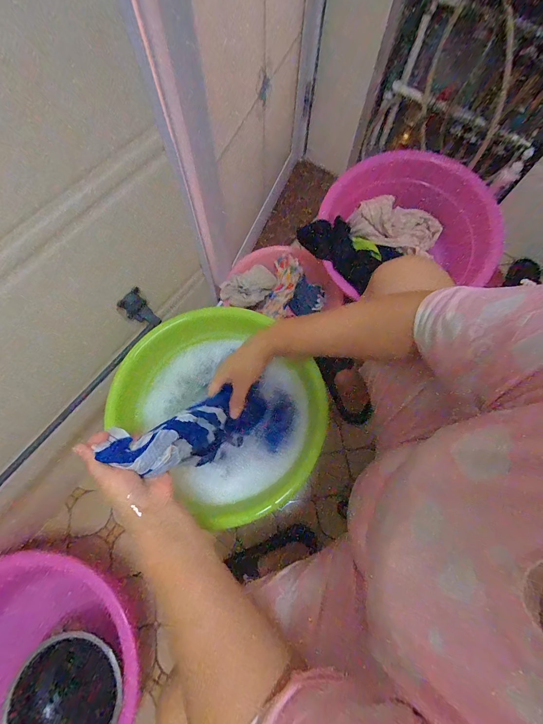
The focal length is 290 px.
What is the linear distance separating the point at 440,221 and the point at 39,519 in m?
1.243

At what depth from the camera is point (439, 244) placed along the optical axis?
0.811 meters

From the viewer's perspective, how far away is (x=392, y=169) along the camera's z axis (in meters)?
0.747

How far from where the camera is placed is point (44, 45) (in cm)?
33.6

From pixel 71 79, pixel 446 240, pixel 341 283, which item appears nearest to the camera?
pixel 71 79

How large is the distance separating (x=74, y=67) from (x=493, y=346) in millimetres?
559

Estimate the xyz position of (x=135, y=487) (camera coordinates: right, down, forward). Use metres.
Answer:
(-0.156, 0.144, 0.335)

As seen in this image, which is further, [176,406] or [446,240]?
[446,240]

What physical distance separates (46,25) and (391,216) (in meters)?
0.713

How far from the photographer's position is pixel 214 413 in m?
0.419

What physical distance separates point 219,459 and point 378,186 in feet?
2.670

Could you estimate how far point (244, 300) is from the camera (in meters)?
0.800

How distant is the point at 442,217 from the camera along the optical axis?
80.6 centimetres

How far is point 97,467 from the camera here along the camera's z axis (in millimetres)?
331

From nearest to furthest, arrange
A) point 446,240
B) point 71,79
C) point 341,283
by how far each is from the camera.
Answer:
point 71,79 → point 341,283 → point 446,240

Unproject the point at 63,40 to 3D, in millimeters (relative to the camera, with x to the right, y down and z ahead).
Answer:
(-234, -363, 331)

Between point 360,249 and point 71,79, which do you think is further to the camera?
point 360,249

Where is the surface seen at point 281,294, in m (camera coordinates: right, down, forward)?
(0.028, -0.194, 0.836)

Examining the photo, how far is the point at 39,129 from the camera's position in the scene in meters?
0.399

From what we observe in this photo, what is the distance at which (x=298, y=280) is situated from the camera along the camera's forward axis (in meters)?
0.851

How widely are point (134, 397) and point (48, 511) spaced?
440 mm

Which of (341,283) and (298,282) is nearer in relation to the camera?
(341,283)

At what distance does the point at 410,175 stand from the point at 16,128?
80.5cm
